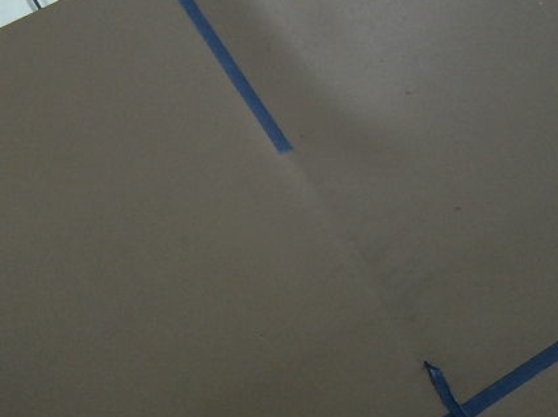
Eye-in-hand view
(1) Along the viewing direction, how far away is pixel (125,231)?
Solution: 0.411 m.
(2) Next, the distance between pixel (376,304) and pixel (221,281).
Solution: 0.101 m.
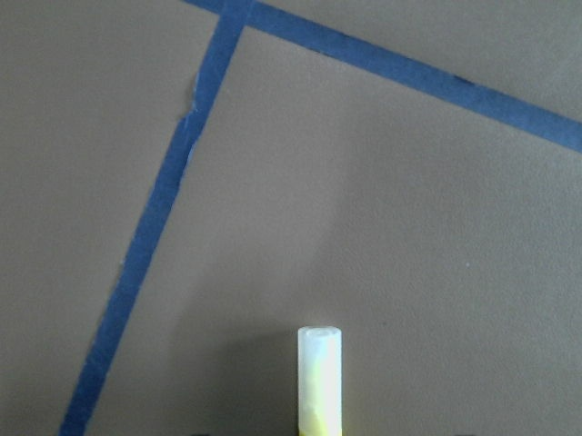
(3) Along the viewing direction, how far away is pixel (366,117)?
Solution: 0.159 m.
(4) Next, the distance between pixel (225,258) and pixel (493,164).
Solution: 0.107 m.
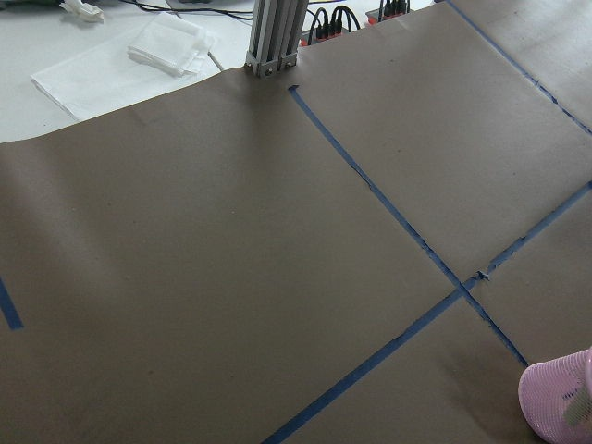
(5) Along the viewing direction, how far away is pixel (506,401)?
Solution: 0.437 m.
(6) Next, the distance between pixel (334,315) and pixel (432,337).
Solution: 0.108 m.
